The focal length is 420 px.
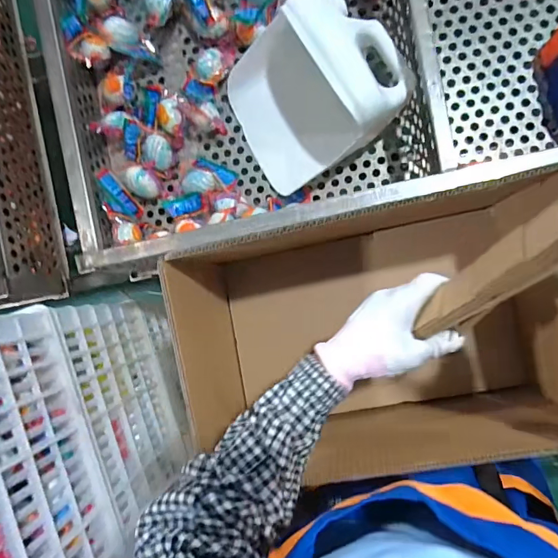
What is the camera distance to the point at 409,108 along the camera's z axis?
2.159 ft

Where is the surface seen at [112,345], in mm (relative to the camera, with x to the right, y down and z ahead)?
(-286, 116, 723)

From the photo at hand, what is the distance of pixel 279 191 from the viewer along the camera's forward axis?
68.8cm

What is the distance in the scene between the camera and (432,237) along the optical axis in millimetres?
595

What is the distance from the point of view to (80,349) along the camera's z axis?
0.633 metres

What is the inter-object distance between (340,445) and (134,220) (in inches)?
18.73

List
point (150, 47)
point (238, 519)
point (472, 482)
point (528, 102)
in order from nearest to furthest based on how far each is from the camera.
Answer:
point (238, 519) < point (472, 482) < point (528, 102) < point (150, 47)

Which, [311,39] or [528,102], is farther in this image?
[528,102]

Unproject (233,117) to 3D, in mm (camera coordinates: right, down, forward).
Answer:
(-74, -258, 706)

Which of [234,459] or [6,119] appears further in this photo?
[6,119]

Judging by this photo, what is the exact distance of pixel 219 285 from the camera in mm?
643

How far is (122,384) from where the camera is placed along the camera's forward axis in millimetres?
714

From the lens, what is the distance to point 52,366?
0.569m

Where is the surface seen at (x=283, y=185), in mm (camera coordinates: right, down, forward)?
(7, -146, 688)

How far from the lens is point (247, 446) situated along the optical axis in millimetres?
364

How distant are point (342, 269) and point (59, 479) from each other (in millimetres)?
474

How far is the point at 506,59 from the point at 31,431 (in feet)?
2.680

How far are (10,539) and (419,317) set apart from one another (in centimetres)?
47.0

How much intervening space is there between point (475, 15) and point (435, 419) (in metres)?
0.574

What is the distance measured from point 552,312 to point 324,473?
1.037 ft

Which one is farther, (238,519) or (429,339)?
(429,339)

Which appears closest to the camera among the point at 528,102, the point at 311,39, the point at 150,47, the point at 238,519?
the point at 238,519

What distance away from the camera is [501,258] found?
0.331 m
